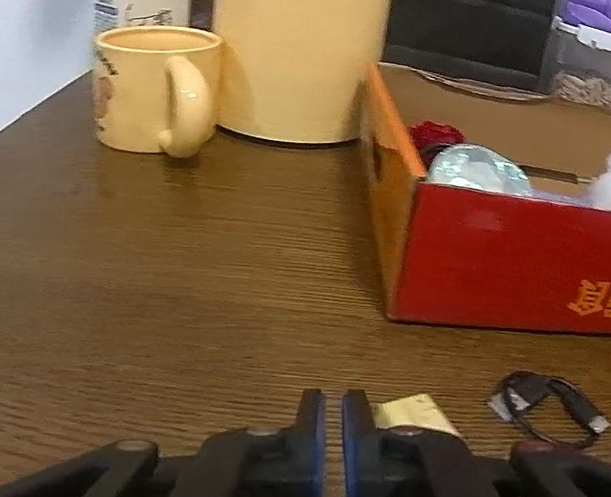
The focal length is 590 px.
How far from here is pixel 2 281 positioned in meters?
0.27

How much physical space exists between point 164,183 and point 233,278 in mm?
115

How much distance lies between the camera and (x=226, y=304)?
10.82 inches

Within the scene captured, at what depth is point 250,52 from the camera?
1.392ft

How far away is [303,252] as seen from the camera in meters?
0.32

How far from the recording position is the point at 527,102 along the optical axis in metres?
0.44

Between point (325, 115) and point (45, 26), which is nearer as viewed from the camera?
point (325, 115)

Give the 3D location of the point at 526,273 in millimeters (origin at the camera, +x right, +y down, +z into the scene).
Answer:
(99, 11, 253)

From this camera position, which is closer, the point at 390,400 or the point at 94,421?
the point at 94,421

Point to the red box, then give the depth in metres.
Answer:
(578,275), 0.254 metres

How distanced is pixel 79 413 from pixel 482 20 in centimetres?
50.0

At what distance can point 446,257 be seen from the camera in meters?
0.25

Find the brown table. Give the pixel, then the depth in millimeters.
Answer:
(102, 299), 268 millimeters

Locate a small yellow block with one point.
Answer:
[413, 412]

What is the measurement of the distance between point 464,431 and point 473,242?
79 mm

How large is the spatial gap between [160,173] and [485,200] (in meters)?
0.23

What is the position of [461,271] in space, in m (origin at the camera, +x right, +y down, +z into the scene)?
(0.068, 0.010, 0.254)

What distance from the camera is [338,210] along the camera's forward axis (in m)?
0.37

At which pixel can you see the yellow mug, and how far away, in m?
(149,88), 0.386 m

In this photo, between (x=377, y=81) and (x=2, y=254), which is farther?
(x=377, y=81)

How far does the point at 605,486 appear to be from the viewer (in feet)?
0.25
